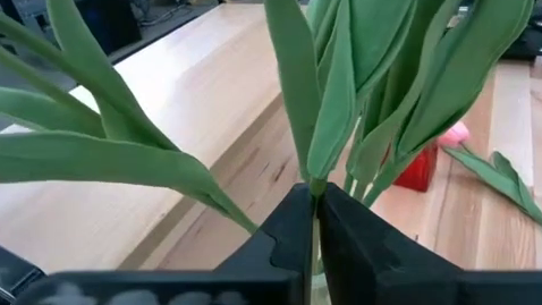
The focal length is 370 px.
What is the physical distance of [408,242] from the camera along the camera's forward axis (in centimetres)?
6.9

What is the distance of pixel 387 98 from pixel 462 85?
0.025 meters

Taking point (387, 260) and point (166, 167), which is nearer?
point (387, 260)

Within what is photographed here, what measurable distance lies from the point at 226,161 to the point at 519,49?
1.758 feet

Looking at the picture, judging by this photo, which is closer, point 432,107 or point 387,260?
point 387,260

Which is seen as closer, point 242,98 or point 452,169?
point 242,98

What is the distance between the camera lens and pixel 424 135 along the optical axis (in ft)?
0.428

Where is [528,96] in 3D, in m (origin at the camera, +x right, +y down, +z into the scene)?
(0.345, -0.074, 0.471)

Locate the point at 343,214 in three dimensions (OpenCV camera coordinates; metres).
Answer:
(0.016, 0.014, 0.082)

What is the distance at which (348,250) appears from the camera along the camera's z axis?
7.4 cm

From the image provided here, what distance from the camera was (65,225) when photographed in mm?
201

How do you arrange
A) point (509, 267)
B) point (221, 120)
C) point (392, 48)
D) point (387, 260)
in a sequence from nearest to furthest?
point (387, 260) < point (392, 48) < point (221, 120) < point (509, 267)

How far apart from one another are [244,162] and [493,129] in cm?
30.5

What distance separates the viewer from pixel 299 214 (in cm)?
8.2

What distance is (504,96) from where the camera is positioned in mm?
480

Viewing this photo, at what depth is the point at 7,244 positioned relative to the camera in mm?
197

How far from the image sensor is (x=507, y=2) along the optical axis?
0.320 feet

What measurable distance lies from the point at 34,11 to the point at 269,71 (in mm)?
3131

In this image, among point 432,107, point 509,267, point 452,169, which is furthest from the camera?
point 452,169

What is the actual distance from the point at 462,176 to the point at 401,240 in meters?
0.360

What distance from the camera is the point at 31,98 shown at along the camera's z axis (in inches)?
4.35

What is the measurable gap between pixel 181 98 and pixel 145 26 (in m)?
3.482

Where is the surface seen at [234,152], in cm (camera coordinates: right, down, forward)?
(-2.4, 0.0, 23.8)
